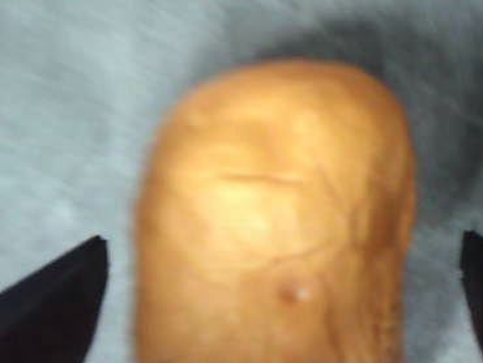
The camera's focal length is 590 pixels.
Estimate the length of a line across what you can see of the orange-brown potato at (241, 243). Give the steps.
Physical size ≈ 4.5 cm
Edges: (135, 243), (406, 243)
Size in pixels = 406 − 135 = 271 px
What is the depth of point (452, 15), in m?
0.12
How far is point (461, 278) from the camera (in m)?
0.13
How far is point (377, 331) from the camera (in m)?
0.09
